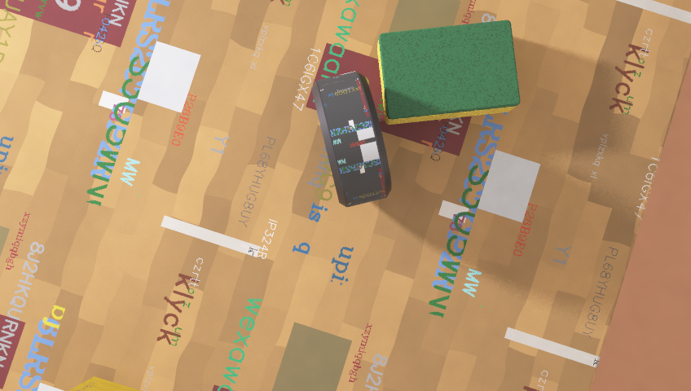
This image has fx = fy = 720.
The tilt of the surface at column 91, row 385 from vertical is 0 deg.
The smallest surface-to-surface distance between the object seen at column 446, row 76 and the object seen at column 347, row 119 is 11 mm.
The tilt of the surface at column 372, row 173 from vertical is 49 deg.
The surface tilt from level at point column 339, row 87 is 44 deg.
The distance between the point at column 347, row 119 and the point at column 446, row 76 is 94 mm.
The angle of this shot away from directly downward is 3 deg.
